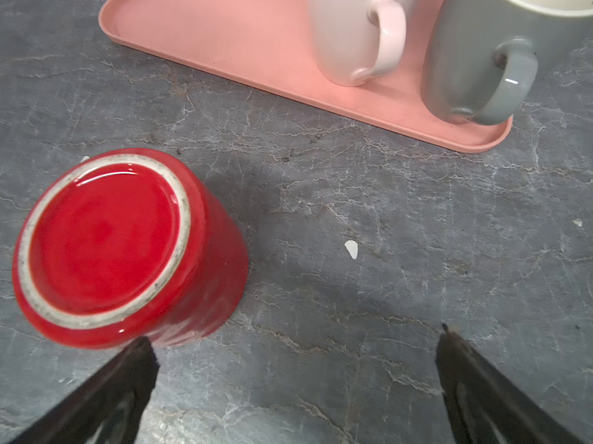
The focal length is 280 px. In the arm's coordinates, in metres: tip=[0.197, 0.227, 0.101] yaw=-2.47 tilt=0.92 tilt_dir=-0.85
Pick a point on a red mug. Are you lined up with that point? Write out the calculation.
Red mug: at (131, 255)
Going straight down, the gripper lands at: (301, 345)
Error right in the image ≈ -0.066 m
Error up in the image ≈ 0.033 m
Image right, in the arm's axes = (cos(yaw), sin(yaw)) = (cos(-2.47), sin(-2.47)) = (-0.783, -0.622)
Image up, in the arm's axes = (-sin(yaw), cos(yaw)) = (0.622, -0.783)
Move = error right × image right + error up × image up = -0.066 × (-0.783, -0.622) + 0.033 × (0.622, -0.783) = (0.072, 0.015) m
Target = tip + move = (0.197, 0.227) + (0.072, 0.015) = (0.269, 0.242) m
Length of the move = √(0.072² + 0.015²) = 0.074 m
Lined up (within 0.02 m)? 0.074 ≥ 0.02, so no
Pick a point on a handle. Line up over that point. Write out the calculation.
Handle: at (386, 13)
Going straight down, the gripper lands at: (301, 345)
Error right in the image ≈ 0.052 m
Error up in the image ≈ 0.154 m
Image right, in the arm's axes = (cos(yaw), sin(yaw)) = (cos(-2.47), sin(-2.47)) = (-0.783, -0.622)
Image up, in the arm's axes = (-sin(yaw), cos(yaw)) = (0.622, -0.783)
Move = error right × image right + error up × image up = 0.052 × (-0.783, -0.622) + 0.154 × (0.622, -0.783) = (0.055, -0.153) m
Target = tip + move = (0.197, 0.227) + (0.055, -0.153) = (0.252, 0.074) m
Length of the move = √(0.055² + (-0.153)²) = 0.163 m
Lined up already (within 0.02 m)? 0.163 ≥ 0.02, so no
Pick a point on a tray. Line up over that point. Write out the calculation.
Tray: at (210, 9)
Going straight down, the gripper lands at: (301, 345)
Error right in the image ≈ -0.088 m
Error up in the image ≈ 0.288 m
Image right, in the arm's axes = (cos(yaw), sin(yaw)) = (cos(-2.47), sin(-2.47)) = (-0.783, -0.622)
Image up, in the arm's axes = (-sin(yaw), cos(yaw)) = (0.622, -0.783)
Move = error right × image right + error up × image up = -0.088 × (-0.783, -0.622) + 0.288 × (0.622, -0.783) = (0.248, -0.171) m
Target = tip + move = (0.197, 0.227) + (0.248, -0.171) = (0.445, 0.056) m
Length of the move = √(0.248² + (-0.171)²) = 0.301 m
Lined up already (within 0.02 m)? 0.301 ≥ 0.02, so no
